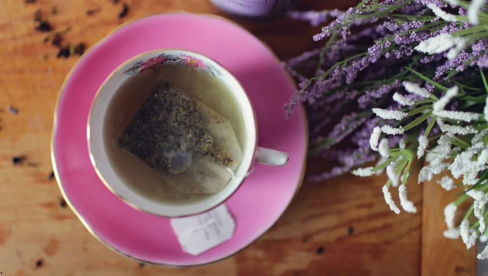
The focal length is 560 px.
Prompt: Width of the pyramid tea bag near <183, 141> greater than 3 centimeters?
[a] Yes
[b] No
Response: [a]

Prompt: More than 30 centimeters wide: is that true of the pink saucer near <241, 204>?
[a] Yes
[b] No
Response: [b]

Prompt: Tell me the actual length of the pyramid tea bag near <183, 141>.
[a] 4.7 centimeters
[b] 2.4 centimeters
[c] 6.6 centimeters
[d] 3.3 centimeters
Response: [c]

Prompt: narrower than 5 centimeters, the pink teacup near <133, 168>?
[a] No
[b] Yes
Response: [a]

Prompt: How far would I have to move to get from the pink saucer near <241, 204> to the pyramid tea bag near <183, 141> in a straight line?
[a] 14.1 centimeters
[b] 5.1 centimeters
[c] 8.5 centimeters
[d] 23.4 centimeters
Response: [b]

